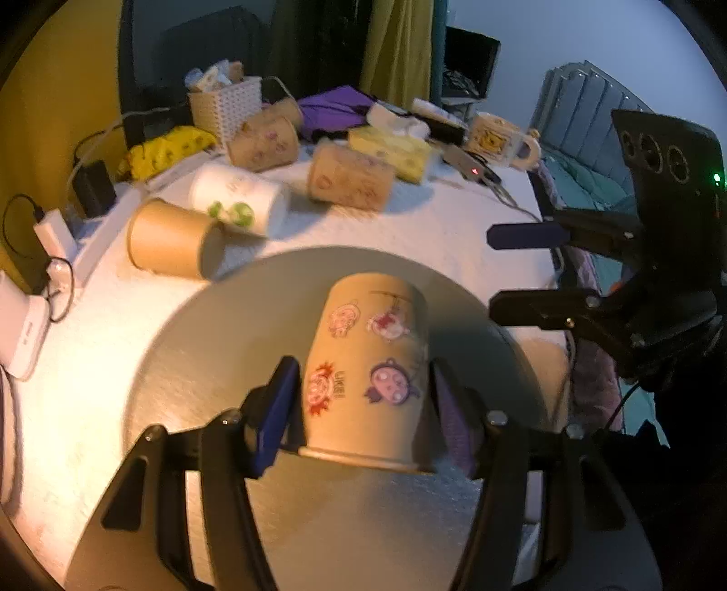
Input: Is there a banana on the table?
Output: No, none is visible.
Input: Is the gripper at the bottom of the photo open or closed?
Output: It is closed around an object, with its jaws held apart by it.
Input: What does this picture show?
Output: A black gripper holds an upside-down paper cup with cartoon faces over a cluttered white table, with more cups lying on their sides and another gripper arm on the right.
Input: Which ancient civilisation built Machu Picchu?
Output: The Inca built Machu Picchu in the 15th century.
Input: For this image, determine the depth of the round grey mat located at [191, 346].
Output: 0.177 m
